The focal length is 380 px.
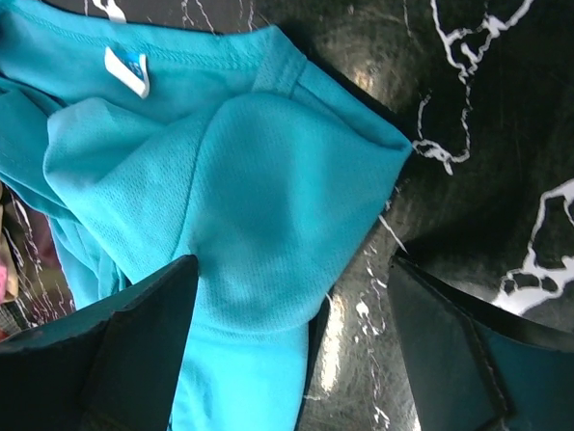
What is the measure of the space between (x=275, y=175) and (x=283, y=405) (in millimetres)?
138

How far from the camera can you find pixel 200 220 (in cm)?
14.4

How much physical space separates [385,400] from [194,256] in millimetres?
125

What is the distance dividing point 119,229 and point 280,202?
0.069 m

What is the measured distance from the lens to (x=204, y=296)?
154 mm

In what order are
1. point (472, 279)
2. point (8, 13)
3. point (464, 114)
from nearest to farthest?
point (464, 114)
point (472, 279)
point (8, 13)

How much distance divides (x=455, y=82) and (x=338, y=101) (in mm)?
37

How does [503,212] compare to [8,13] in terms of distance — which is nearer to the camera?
[503,212]

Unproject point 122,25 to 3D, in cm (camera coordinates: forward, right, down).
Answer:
(16.7, -7.3, -8.4)

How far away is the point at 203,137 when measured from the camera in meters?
0.139

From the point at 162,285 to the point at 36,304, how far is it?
0.434m

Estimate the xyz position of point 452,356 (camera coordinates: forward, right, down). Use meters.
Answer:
(0.086, 0.038, 0.033)

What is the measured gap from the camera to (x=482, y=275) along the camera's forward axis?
0.133 m

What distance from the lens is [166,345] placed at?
114mm

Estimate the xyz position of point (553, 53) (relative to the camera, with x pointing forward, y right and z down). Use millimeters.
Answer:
(95, 68, -42)

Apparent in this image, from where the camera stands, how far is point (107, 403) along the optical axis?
7.9 centimetres

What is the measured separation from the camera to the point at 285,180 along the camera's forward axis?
0.454 ft

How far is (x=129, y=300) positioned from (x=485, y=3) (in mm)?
122

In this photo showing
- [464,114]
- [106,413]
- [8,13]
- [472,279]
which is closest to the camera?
[106,413]

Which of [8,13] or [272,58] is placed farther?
[8,13]

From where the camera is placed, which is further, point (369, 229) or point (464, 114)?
point (369, 229)

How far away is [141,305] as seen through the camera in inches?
3.77

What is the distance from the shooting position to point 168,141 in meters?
0.143
